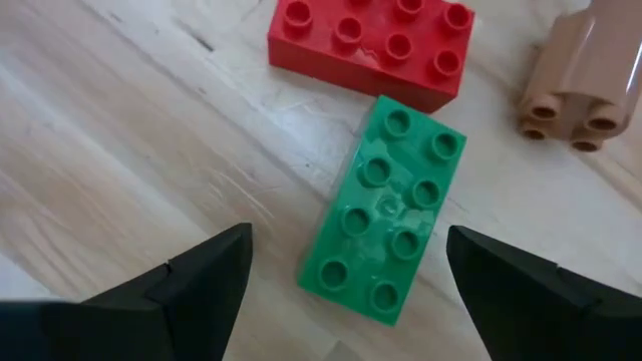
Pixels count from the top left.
**Find the difference in distance from the camera, pixel (149,265) versus pixel (531,274).**
approximately 2.7 cm

**Depth of pixel (192,242) from the viewer?**
approximately 10.0 cm

**What distance is the red brick located at (371,46) from the camera at?**
approximately 9.4 cm

**How far from the camera would you say the green brick located at (386,226) is?**
approximately 9.0 cm

**distance from camera to pixel (80,216)?**
approximately 9.6 cm

**Tell me the distance from the viewpoint to pixel (231,80).**
approximately 10.6 cm

**What is the depth value of pixel (158,19)?**
approximately 10.5 cm

